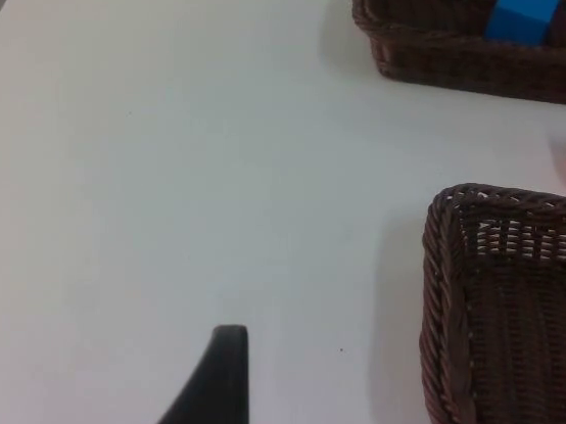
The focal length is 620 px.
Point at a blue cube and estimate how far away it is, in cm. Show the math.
Position in the image: (526, 5)
Endpoints: (497, 4), (547, 25)
Size in the image = √((547 - 497)² + (25 - 4)²) = 54 px
Real size ≈ 4.8 cm
Distance = focal length × real size / size in the image = 620 × 4.8 / 54 = 55.1 cm
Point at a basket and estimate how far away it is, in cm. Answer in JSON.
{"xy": [494, 240], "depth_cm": 44.8}
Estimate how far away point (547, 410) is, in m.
0.390
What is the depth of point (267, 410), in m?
0.398
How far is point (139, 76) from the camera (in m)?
0.613
